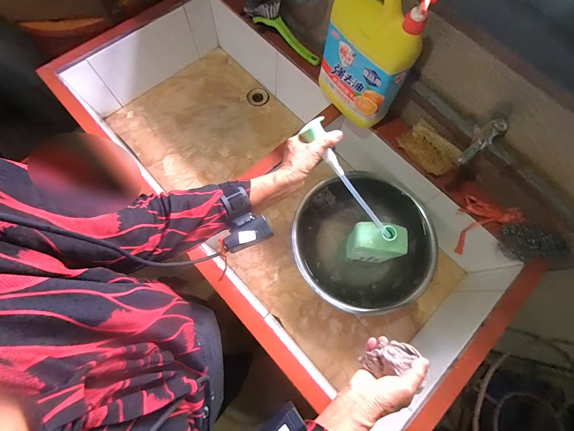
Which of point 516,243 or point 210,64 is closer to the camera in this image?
point 516,243

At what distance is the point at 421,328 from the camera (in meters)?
0.69

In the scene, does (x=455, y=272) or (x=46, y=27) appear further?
(x=46, y=27)

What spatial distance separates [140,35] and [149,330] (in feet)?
3.16

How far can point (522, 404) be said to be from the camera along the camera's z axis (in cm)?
90.4

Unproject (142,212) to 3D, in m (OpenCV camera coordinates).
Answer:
(-0.172, -0.003, 0.331)

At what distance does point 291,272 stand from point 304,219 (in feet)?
0.48

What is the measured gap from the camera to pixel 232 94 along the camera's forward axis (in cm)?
90.5

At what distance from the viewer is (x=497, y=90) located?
1.659 ft

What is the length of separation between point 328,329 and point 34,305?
61.2 centimetres

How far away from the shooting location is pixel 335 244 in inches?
27.54

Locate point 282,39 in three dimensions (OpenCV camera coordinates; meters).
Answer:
(-0.013, -0.484, 0.766)

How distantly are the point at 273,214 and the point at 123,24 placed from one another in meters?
0.67

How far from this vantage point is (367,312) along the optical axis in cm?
61.0

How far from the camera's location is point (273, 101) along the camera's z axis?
89.2 cm

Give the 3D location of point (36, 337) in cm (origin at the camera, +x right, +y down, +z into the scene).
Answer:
(-16.5, 8.0, 18.3)

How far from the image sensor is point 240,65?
964 mm

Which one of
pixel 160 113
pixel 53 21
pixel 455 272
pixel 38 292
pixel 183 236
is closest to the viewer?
pixel 38 292

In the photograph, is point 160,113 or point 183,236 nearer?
point 183,236

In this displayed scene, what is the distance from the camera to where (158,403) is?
22.9 centimetres

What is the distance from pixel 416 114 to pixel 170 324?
24.62 inches

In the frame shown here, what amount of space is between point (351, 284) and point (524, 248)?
359 millimetres

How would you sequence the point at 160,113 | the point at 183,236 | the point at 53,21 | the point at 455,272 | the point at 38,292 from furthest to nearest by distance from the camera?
the point at 53,21, the point at 160,113, the point at 455,272, the point at 183,236, the point at 38,292
